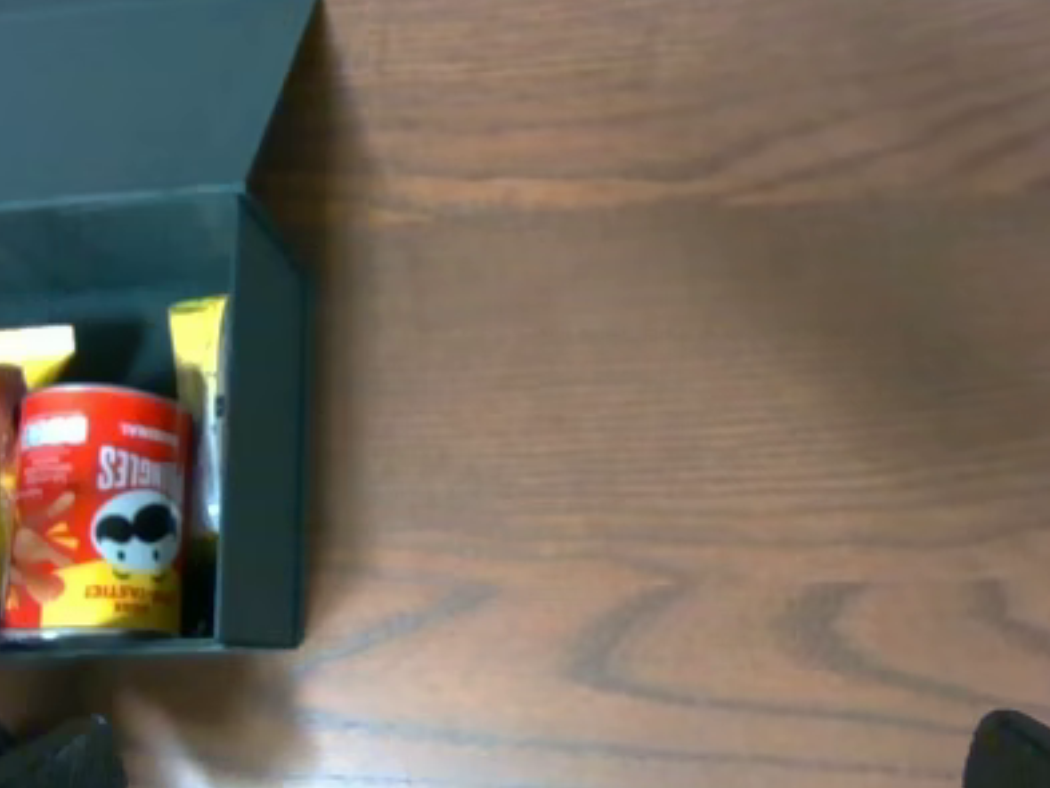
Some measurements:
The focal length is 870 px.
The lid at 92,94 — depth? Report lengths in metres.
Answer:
Approximately 0.391 m
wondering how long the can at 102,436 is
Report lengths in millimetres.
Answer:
Approximately 100 mm
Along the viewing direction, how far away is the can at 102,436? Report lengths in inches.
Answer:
Approximately 13.7 in
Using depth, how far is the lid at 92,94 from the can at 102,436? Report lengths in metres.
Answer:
Approximately 0.165 m
